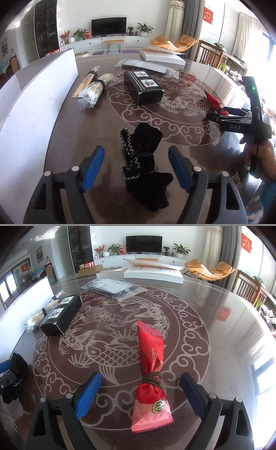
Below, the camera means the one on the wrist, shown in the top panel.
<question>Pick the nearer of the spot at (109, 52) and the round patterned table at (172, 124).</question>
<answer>The round patterned table at (172, 124).</answer>
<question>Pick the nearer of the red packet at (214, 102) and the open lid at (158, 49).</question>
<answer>The red packet.</answer>
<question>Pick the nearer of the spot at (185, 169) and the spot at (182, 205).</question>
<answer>The spot at (185, 169).</answer>
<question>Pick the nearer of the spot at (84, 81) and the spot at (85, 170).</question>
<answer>The spot at (85, 170).</answer>
